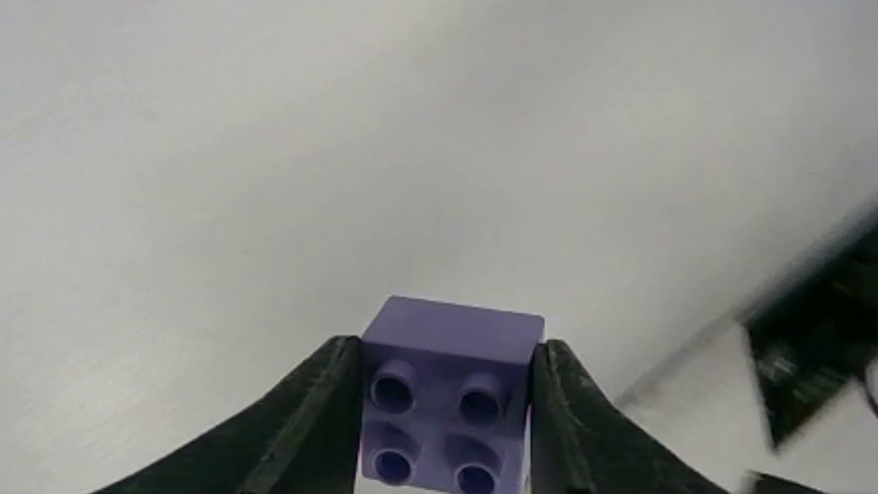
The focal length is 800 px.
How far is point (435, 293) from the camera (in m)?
0.381
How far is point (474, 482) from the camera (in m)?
0.146
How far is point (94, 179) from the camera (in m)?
0.293
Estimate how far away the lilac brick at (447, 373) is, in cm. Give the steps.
Physical size ≈ 3.4 cm
Opposite edges: (433, 488), (456, 306)
Size in pixels = √((456 - 433)² + (488 - 306)²) = 183 px
Distance = focal length × physical size / size in pixels = 800 × 3.4 / 183 = 14.9 cm
